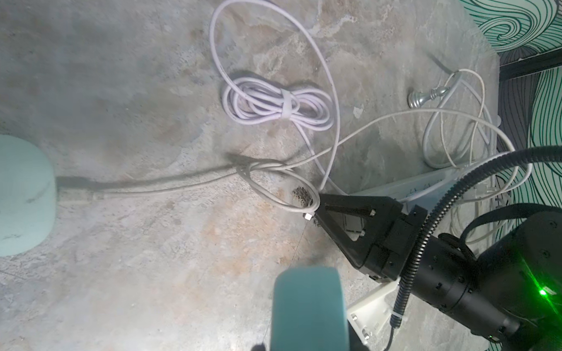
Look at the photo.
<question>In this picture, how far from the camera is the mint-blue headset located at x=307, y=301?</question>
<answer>8.7 cm</answer>
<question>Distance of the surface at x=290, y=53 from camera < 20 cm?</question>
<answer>no</answer>
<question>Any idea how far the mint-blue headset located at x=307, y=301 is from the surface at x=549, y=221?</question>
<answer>21.1 cm</answer>
